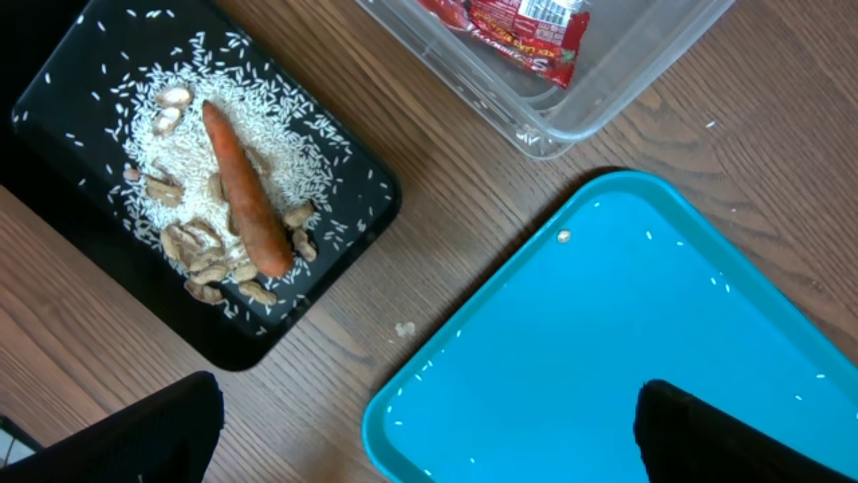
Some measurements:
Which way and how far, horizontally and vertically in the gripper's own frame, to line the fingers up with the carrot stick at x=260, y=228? 12 cm to the left / 5 cm down
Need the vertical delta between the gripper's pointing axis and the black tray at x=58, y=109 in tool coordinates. 2 cm up
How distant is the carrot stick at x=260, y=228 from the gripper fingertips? 24 cm
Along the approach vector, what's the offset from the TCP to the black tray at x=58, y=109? 26 cm
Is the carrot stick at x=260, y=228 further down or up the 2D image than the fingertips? up
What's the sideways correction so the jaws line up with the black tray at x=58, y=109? 27 cm to the left
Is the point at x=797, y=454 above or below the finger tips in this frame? below
